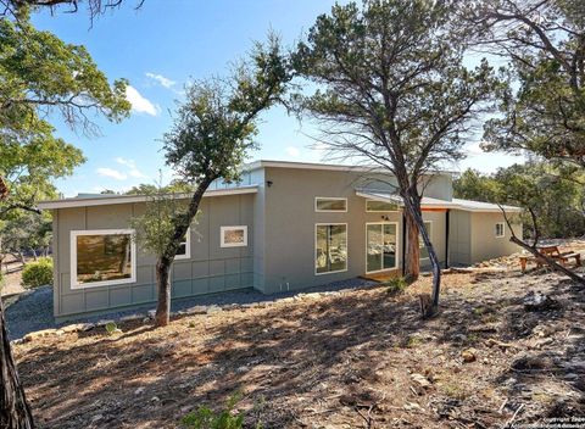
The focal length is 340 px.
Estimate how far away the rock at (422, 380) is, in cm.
361.1
